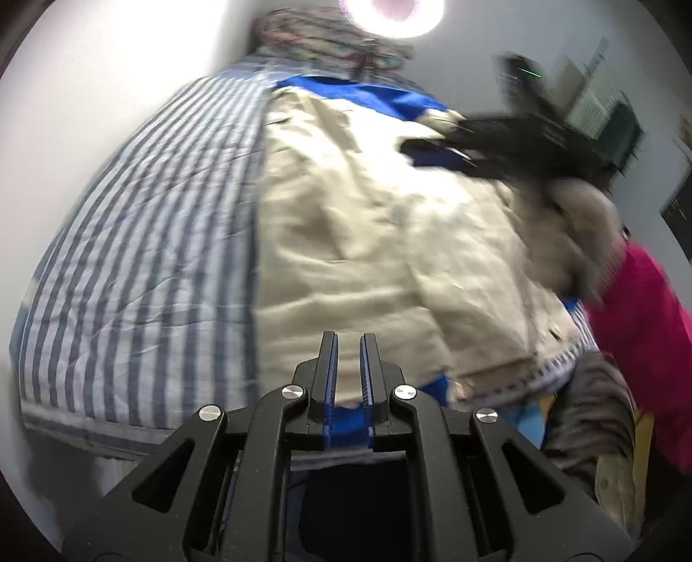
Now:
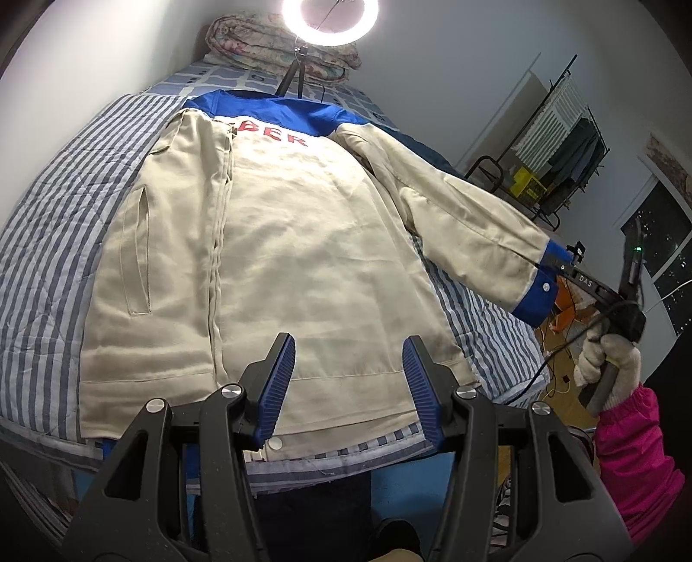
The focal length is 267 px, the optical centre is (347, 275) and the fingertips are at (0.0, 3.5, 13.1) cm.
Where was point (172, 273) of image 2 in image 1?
[349, 224]
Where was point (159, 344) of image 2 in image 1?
[369, 289]
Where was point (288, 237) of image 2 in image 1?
[430, 205]
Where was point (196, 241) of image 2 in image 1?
[358, 200]
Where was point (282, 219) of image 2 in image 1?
[419, 189]
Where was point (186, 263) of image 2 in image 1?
[357, 218]
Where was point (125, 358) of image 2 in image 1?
[335, 306]
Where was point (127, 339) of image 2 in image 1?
[332, 285]
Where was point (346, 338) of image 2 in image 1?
[497, 289]
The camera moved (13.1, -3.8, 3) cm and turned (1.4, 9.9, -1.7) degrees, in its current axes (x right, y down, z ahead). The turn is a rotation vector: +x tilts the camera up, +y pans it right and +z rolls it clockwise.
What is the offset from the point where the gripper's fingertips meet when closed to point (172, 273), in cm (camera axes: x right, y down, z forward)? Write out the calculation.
Same point in image 1: (349, 224)
Lens distortion: too large to triangulate
Depth by eye: about 21.7 cm
Right of the camera: about -16.8 cm
Down from the camera: about -0.2 cm
Offset = (right, down, depth) - fingertips = (-16.8, -0.2, 21.7) - (0.0, 3.5, 13.1) = (-16.8, -3.7, 8.6) cm
If I closed now, would that point be between the fingertips? no
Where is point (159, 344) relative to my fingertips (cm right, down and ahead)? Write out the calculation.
Same point in image 1: (369, 289)
Lens distortion: too large to triangulate
Depth by eye: about 18.1 cm
Right of the camera: about -16.1 cm
Down from the camera: about 6.0 cm
Offset = (right, down, depth) - fingertips = (-16.1, 6.0, 18.1) - (0.0, 3.5, 13.1) = (-16.1, 2.5, 5.0) cm
If I closed now, would that point be between the fingertips? no
